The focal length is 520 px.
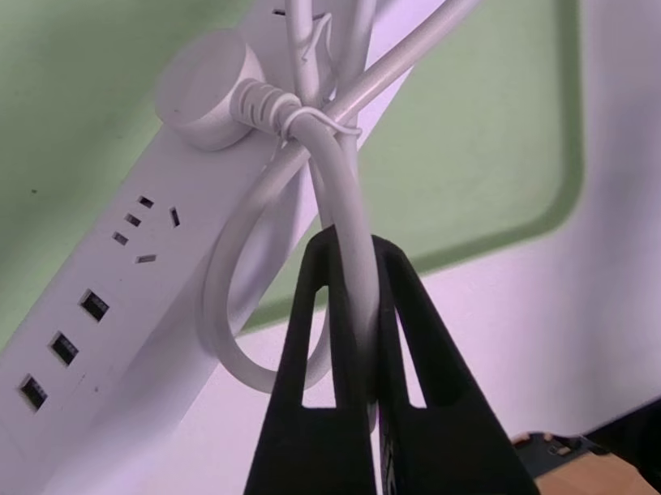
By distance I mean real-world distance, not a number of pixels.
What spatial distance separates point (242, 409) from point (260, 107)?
17.5 cm

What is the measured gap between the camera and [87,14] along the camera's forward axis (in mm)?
210

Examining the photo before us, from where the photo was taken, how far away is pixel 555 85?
1.027 ft

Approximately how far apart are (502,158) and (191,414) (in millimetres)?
223

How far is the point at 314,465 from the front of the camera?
8.9 cm

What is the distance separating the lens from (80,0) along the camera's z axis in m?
0.209

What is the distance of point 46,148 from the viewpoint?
0.698 ft

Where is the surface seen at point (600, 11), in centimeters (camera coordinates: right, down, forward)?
(16.0, -14.0, 31.8)

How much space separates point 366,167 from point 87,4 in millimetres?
145

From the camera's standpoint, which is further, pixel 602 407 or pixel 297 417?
pixel 602 407

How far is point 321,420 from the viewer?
0.098 metres

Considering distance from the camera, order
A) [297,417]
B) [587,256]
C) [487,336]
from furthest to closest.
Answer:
[587,256] → [487,336] → [297,417]

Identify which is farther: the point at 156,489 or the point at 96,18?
the point at 156,489

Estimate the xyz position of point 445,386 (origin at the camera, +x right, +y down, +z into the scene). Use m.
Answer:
(0.024, 0.029, 0.109)

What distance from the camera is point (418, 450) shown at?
0.302 ft

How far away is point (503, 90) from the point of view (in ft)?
0.981

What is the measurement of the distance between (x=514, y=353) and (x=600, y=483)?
1463 mm
